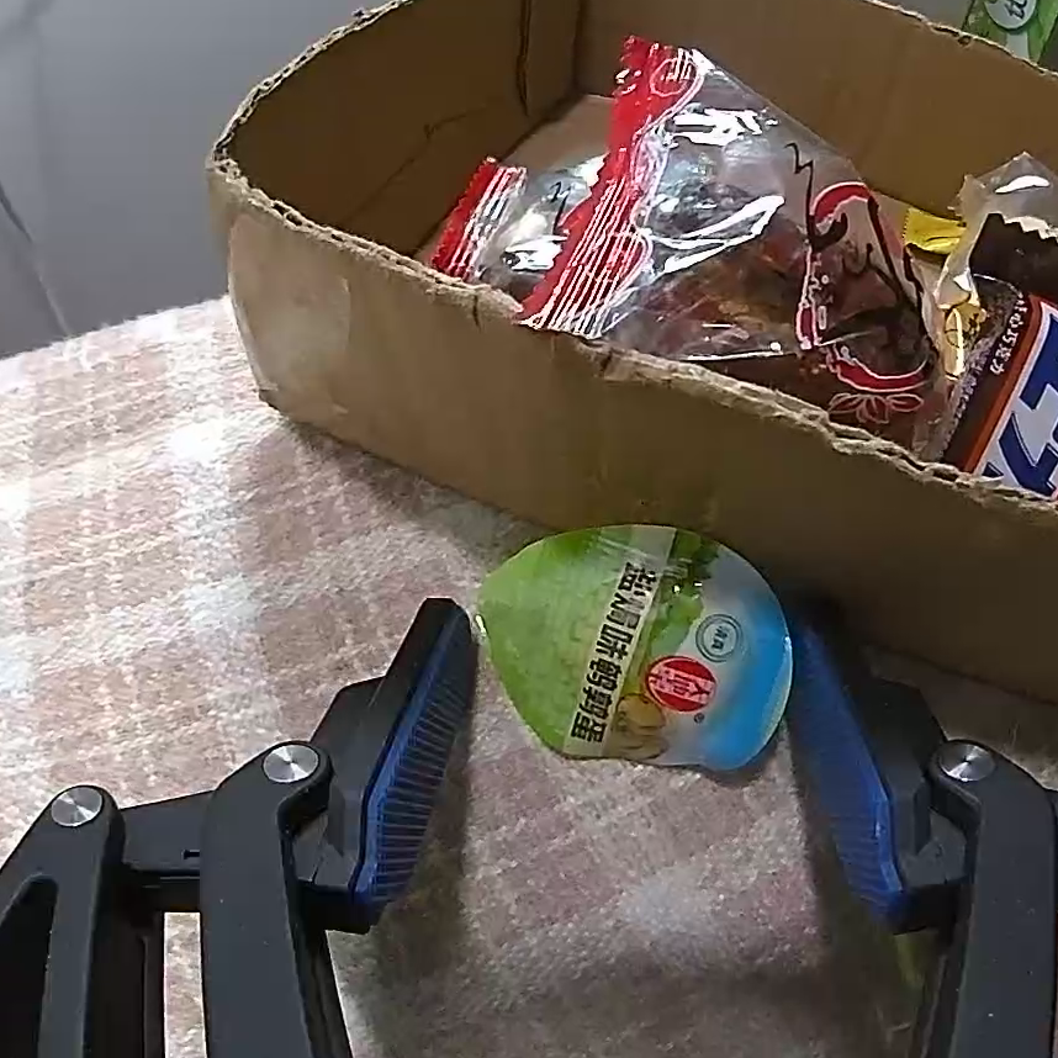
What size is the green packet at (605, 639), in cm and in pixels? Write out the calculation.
Real size ≈ 4.9 cm
Edges: (481, 628), (790, 657)
Size in the image = √((790 − 481)² + (657 − 628)²) = 310 px
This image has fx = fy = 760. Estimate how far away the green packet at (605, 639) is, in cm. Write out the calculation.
Distance = focal length × real size / size in the image = 760 × 4.9 / 310 = 12.0 cm
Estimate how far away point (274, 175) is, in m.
0.12
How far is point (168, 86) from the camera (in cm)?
42.4
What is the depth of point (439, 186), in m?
0.18
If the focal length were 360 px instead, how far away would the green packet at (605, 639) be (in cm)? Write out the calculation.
Distance = focal length × real size / size in the image = 360 × 4.9 / 310 = 5.7 cm
